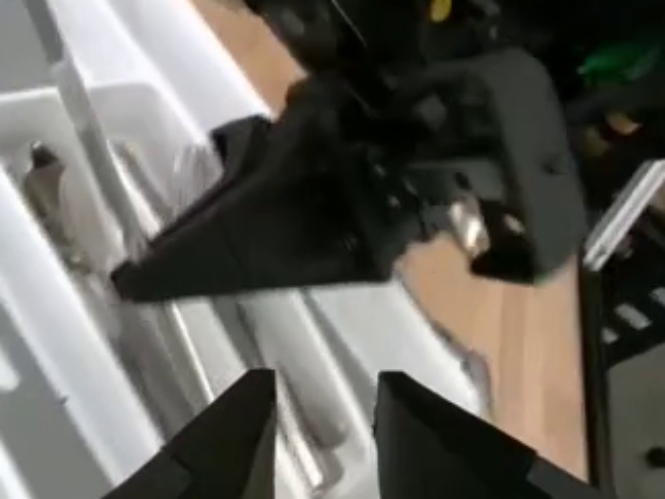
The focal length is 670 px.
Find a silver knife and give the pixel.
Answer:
(58, 74)

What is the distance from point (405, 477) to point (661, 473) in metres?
2.473

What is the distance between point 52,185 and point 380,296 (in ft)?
0.678

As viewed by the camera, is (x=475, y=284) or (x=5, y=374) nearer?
(x=5, y=374)

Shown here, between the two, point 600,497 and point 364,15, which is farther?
point 364,15

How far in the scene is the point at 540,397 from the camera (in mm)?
526

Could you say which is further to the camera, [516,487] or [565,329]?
[565,329]

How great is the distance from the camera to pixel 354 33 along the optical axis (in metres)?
0.207

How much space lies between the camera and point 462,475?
0.230 ft

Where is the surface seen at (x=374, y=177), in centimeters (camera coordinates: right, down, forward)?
(1.2, -2.1, 20.1)

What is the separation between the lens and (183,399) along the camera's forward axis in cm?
31.5

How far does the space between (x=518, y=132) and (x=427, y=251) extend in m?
0.381

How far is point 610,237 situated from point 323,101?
0.579 meters

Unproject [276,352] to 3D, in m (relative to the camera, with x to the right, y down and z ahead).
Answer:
(-0.032, 0.057, 0.364)

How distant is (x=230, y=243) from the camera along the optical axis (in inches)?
7.94

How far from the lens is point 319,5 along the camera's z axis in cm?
20.8

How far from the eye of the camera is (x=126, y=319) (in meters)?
0.315

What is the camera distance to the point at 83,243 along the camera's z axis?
31.2 centimetres
